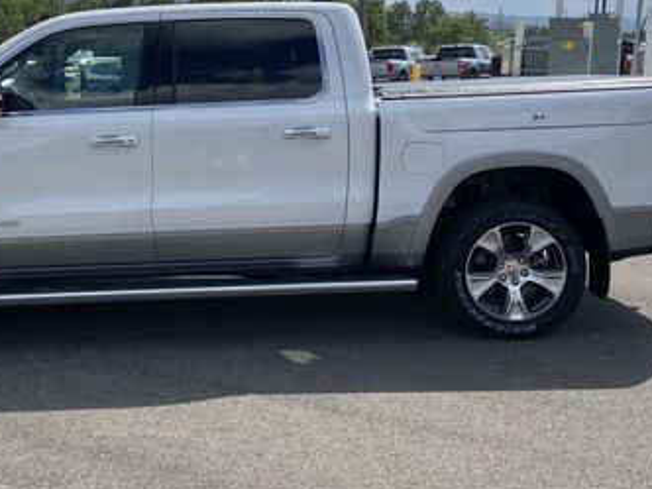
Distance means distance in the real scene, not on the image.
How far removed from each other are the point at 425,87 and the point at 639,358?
211 cm

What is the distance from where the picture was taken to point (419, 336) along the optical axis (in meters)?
5.85

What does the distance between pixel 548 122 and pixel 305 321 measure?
1.86 metres

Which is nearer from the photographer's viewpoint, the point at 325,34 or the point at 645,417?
the point at 645,417

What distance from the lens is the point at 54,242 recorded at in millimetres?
5325

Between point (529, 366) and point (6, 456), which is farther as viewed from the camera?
point (529, 366)

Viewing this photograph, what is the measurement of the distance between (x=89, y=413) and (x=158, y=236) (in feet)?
3.81

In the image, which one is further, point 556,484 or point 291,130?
point 291,130

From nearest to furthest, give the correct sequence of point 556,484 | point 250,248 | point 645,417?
point 556,484
point 645,417
point 250,248

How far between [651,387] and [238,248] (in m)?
2.23

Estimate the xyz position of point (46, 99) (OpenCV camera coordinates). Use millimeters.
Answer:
(-1533, -795, 5338)

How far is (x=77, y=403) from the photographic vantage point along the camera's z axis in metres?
4.71

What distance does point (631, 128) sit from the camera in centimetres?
565

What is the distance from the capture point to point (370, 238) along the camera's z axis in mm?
5615

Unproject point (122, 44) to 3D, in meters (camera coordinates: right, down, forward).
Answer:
(-1.13, -1.11, 5.42)

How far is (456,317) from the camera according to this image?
576 centimetres

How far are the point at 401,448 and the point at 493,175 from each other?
2.06m

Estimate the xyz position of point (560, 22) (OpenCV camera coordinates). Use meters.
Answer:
(4.59, -4.37, 19.73)

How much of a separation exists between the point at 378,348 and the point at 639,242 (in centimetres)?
161

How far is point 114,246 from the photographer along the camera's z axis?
17.7 feet

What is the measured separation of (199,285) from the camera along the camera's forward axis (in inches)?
214

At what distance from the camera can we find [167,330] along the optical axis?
590 centimetres

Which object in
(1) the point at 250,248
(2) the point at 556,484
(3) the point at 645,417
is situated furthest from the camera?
(1) the point at 250,248
